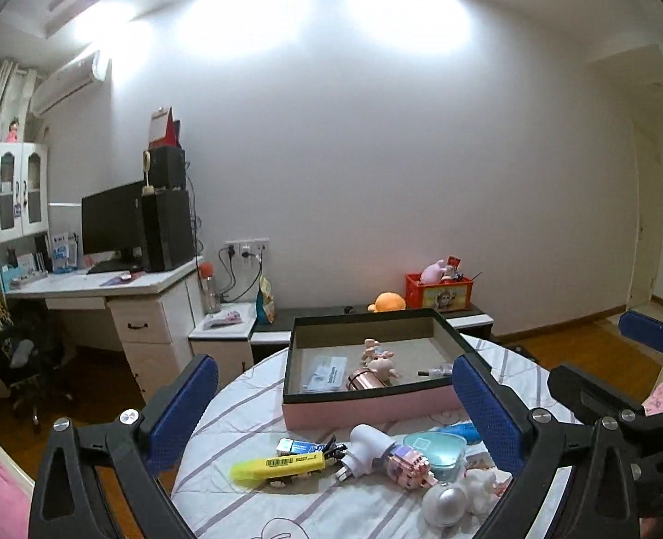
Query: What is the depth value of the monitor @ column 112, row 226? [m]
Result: 1.210 m
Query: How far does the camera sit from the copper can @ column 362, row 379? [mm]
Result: 357 mm
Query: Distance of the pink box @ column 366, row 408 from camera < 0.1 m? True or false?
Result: False
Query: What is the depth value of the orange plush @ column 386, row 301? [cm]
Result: 127.5 cm
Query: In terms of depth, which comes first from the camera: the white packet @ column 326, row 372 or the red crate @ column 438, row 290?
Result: The white packet
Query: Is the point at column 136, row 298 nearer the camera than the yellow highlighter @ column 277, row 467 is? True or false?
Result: False
